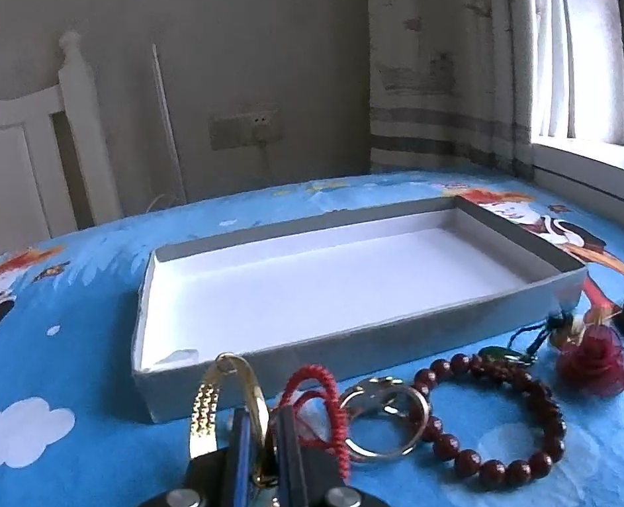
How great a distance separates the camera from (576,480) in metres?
0.13

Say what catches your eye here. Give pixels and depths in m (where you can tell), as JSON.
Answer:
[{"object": "textured band", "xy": [206, 408]}, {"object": "blue cartoon-print cloth", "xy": [1, 362], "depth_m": 0.243}]

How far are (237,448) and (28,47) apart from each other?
1.12 meters

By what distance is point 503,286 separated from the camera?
28.4cm

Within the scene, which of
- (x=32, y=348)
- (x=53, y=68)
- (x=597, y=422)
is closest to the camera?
(x=597, y=422)

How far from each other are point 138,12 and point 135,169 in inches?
16.40

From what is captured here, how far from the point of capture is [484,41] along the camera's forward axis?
0.61 m

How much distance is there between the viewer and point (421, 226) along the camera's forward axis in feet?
1.26

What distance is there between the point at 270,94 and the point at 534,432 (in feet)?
3.22

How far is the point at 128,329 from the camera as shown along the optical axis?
0.28 meters

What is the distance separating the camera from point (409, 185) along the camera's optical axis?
56.2cm

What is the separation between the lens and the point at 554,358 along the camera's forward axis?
0.681ft

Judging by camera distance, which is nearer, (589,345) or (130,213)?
(589,345)

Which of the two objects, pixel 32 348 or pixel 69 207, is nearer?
pixel 32 348

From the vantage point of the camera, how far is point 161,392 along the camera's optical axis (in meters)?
0.18

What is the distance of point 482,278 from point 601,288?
112 millimetres

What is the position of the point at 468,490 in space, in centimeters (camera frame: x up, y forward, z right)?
(-9.3, 13.8, 6.7)

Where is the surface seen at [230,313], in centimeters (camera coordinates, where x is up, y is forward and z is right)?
(-4.1, 27.6, -5.6)
